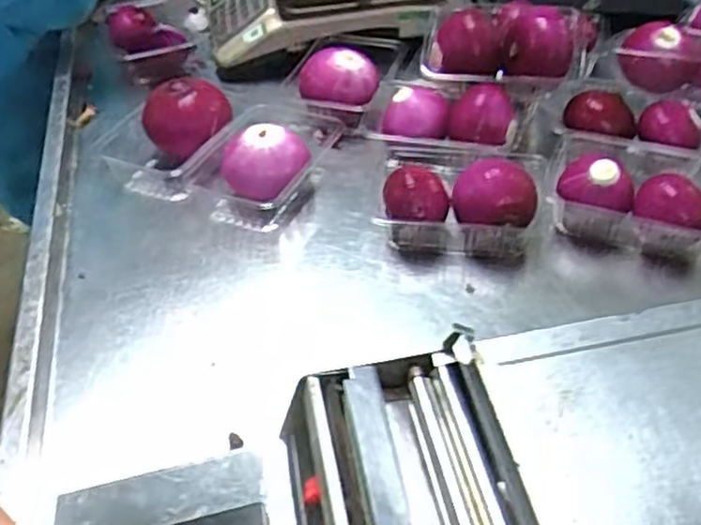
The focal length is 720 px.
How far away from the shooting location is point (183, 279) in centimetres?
73.2

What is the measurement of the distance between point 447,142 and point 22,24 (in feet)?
2.003

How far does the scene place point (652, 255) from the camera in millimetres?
736

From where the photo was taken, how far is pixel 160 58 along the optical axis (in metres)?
0.983

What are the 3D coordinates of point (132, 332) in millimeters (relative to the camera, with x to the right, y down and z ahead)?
(-206, 66, 684)

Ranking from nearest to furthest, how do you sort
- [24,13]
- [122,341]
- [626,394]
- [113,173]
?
[626,394] < [122,341] < [113,173] < [24,13]

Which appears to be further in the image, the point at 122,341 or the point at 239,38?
the point at 239,38

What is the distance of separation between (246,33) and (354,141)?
23.6cm

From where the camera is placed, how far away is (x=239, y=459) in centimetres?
46.0

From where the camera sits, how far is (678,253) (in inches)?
28.55

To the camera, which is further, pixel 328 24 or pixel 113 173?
pixel 328 24

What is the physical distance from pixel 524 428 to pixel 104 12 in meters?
0.911

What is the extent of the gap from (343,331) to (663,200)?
34.9 centimetres

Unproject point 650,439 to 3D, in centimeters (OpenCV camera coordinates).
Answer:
(16.0, 9.4, 38.5)

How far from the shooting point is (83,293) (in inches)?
28.45

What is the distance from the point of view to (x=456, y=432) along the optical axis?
0.406 m

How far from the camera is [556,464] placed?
380 mm

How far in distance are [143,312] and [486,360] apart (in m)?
0.390

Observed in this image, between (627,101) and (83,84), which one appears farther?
(83,84)

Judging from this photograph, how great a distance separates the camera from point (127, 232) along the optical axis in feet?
2.603

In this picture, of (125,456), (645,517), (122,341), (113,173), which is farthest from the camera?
(113,173)

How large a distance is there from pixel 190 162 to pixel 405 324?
1.010 feet

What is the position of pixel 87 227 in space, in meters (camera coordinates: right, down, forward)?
(-0.289, -0.039, 0.794)
